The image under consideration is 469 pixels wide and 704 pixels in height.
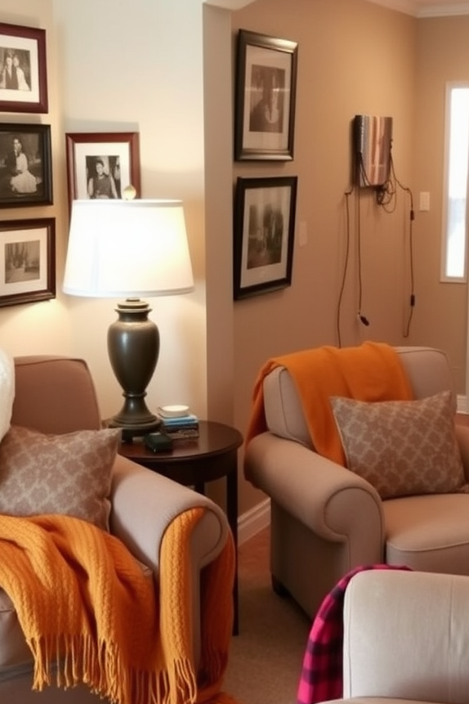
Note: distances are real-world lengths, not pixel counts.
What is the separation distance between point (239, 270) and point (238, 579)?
1.15 m

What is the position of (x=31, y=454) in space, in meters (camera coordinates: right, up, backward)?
(-0.53, -0.27, -2.89)

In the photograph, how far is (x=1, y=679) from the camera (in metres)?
2.56

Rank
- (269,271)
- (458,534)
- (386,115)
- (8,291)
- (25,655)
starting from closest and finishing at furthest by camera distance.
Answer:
(25,655) → (458,534) → (8,291) → (269,271) → (386,115)

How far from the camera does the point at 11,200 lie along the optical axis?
3.61 metres

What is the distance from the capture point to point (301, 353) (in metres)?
3.61

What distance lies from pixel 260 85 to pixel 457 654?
269 cm

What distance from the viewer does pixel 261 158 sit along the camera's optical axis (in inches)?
167

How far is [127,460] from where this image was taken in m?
3.10

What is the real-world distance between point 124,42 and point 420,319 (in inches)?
123

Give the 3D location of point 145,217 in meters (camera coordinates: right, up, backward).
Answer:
(-0.26, 0.40, -3.26)

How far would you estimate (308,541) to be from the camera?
3.38m

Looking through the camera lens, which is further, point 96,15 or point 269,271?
point 269,271

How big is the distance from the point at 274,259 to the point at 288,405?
1120 millimetres

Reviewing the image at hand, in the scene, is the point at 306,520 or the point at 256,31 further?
the point at 256,31

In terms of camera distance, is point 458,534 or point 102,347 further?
point 102,347

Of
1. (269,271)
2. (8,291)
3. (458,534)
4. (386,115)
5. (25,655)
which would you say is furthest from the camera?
(386,115)

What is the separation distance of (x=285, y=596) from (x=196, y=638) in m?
0.98

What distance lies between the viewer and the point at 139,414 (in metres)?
3.45

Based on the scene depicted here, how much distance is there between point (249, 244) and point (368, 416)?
111 cm

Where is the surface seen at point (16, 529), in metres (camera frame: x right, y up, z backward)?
(-0.52, -0.43, -2.66)

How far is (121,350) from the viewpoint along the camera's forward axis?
340 centimetres

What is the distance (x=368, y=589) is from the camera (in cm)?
212
